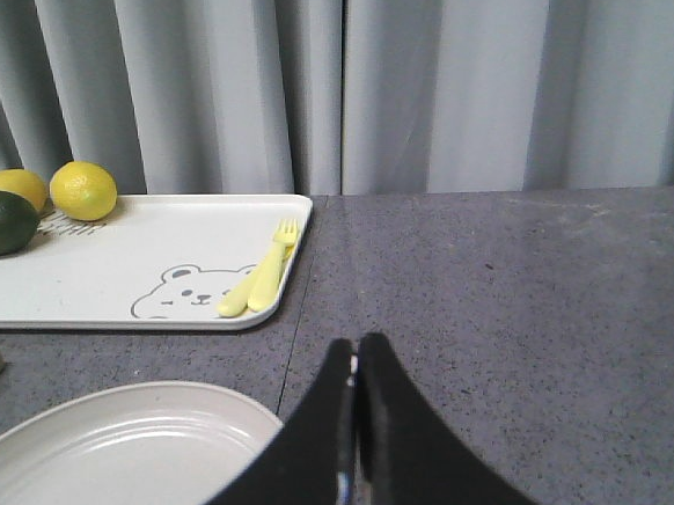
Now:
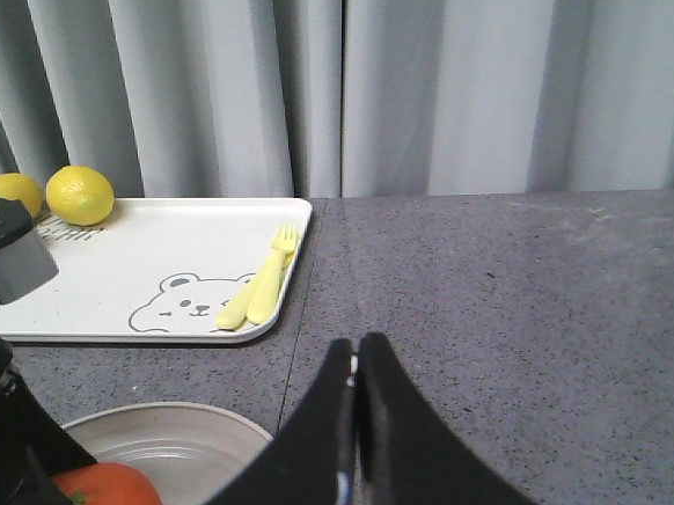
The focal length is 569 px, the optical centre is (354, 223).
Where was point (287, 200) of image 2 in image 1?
[288, 197]
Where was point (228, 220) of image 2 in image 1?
[229, 216]
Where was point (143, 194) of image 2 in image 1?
[145, 190]
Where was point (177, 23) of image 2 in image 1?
[180, 22]
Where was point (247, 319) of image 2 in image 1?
[248, 307]
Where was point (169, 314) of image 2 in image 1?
[171, 303]
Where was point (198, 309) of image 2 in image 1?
[200, 298]
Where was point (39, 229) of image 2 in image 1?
[43, 225]
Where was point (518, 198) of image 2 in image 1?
[516, 195]
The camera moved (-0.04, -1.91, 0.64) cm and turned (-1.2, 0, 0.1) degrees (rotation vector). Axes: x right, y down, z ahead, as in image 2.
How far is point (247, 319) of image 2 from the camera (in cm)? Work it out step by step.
Same point in image 1: (248, 307)
Lens distortion: small
Without the rotation = (248, 307) rotated by (1.2, 0, -0.1) degrees = (248, 295)
Shift in y = 295 − 319 = -24 px
Pixels from centre = 295 − 223 = 72 px
Depth = (focal length × move down − pixels from centre × move ahead) / shift = (569 × (-1.91) − 72 × 0.64) / (-24) = (-1086.79 − 46.08) / (-24) = -1132.87 / (-24) = 47.2 cm
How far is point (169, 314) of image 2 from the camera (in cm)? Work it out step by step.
Same point in image 1: (171, 303)
Lens distortion: small
Without the rotation = (171, 303) rotated by (1.2, 0, -0.1) degrees = (172, 291)
Shift in y = 291 − 314 = -23 px
Pixels from centre = 291 − 223 = 68 px
Depth = (focal length × move down − pixels from centre × move ahead) / shift = (569 × (-1.91) − 68 × 0.64) / (-23) = (-1086.79 − 43.52) / (-23) = -1130.31 / (-23) = 49.1 cm
